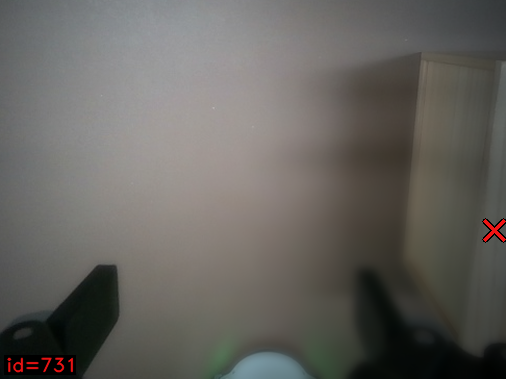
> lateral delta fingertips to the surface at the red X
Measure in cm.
Right: 25.9 centimetres.
